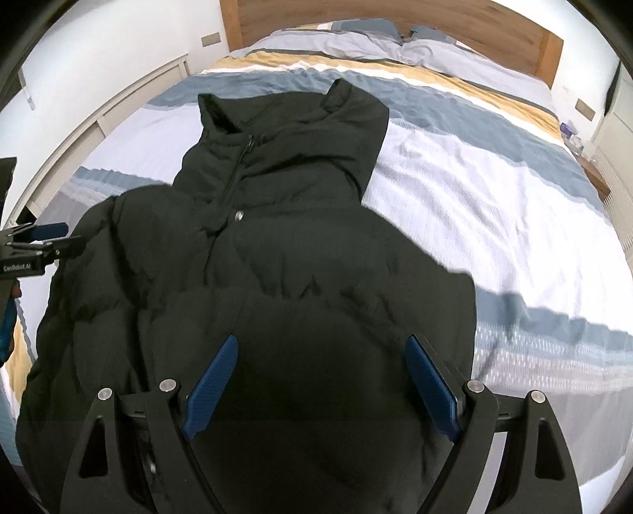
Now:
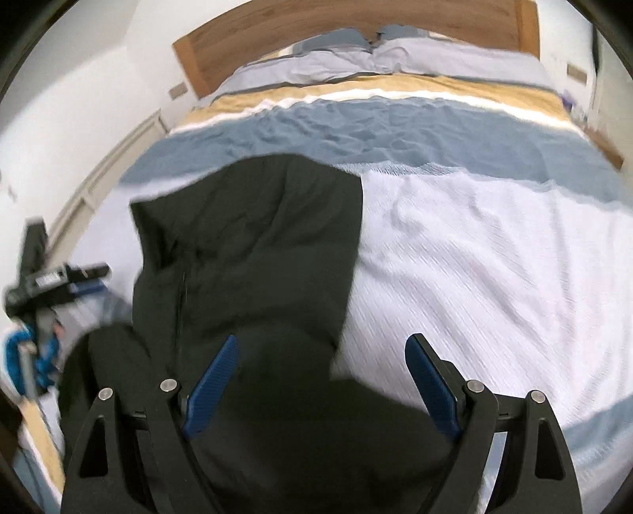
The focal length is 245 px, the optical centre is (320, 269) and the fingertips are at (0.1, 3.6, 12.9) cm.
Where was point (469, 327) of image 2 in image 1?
[450, 212]
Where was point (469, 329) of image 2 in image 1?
[450, 213]
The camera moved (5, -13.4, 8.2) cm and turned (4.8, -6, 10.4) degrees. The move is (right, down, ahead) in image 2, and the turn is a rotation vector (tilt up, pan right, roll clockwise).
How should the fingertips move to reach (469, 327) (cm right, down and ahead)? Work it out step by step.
Same point in image 1: (450, 212)
Lens distortion: too large to triangulate
Estimated depth ≈ 18.5 cm
Right of the camera ≈ 13.3 cm
Down from the camera ≈ 5.2 cm
Offset = (right, down, depth) − fingertips = (13.3, 5.2, 18.5) − (0.1, 3.6, 12.9) = (13.2, 1.6, 5.6) cm
Between the fingers? no
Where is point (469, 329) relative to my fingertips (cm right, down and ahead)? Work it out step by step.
Same point in image 1: (450, 213)
Lens distortion: too large to triangulate
Estimated depth ≈ 18.4 cm
Right of the camera ≈ 13.3 cm
Down from the camera ≈ 5.4 cm
Offset = (right, down, depth) − fingertips = (13.3, 5.4, 18.4) − (0.1, 3.6, 12.9) = (13.2, 1.8, 5.5) cm
Between the fingers? no
